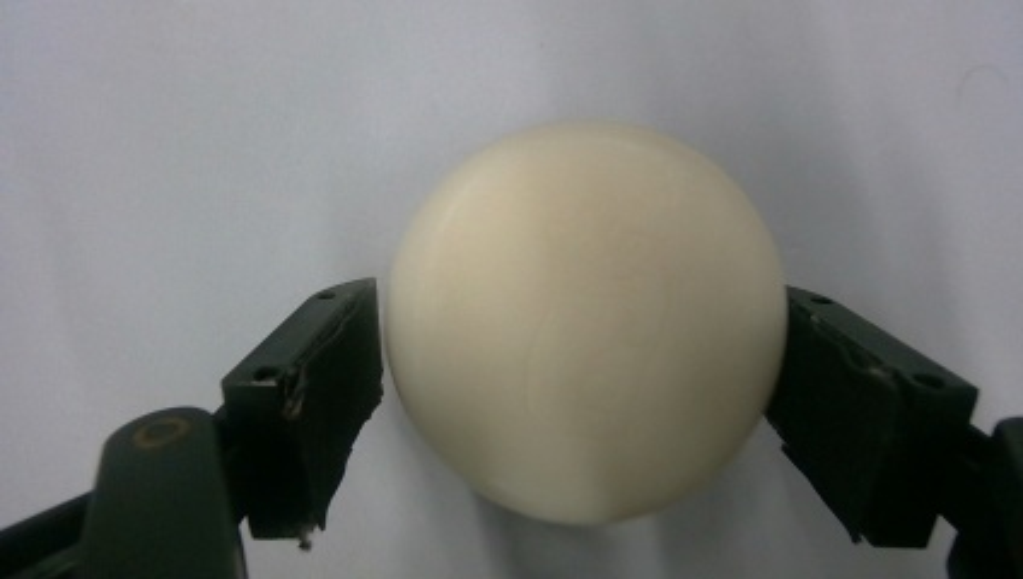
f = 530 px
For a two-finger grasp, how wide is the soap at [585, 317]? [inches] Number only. 2.3
